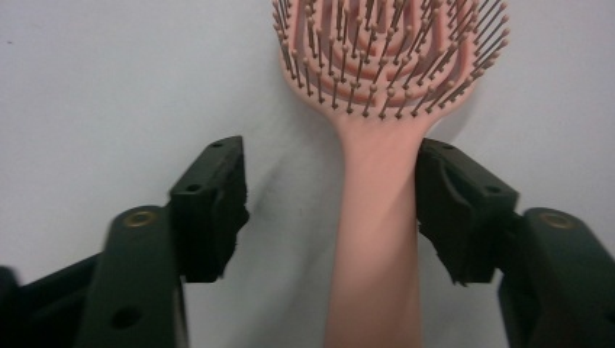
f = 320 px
camera to the handle seen at (377,218) distance pls
In cm, please. Digits only.
8.4
Camera-to-point (383,57) range (cm)? Digits only.
8.8
For point (388,39) and point (145,113), which is farther from the camera?
point (145,113)
depth of point (541,128)
In cm, please. Digits only.
11.1
Camera-to-point (218,73) range (cm)? Digits only.
12.5
